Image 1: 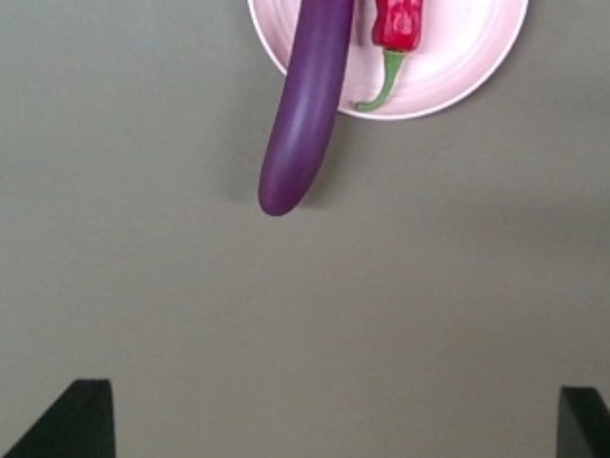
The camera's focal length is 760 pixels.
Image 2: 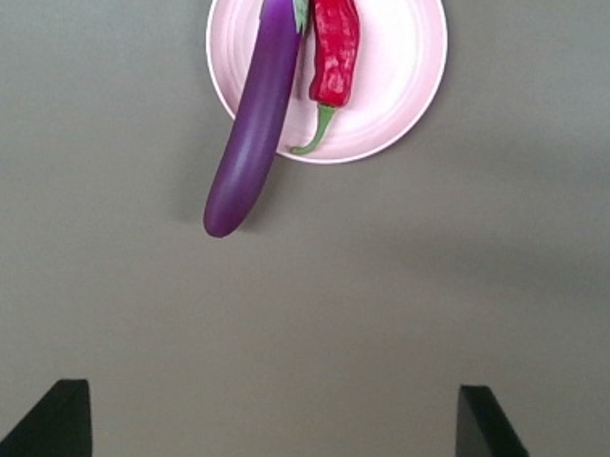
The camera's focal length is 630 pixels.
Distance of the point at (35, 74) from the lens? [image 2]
548 millimeters
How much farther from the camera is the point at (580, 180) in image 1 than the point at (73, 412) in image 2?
408 millimeters
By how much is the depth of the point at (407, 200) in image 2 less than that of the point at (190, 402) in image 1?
88 millimeters
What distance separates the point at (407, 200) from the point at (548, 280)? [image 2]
150 millimeters
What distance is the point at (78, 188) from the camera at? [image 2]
573 millimeters
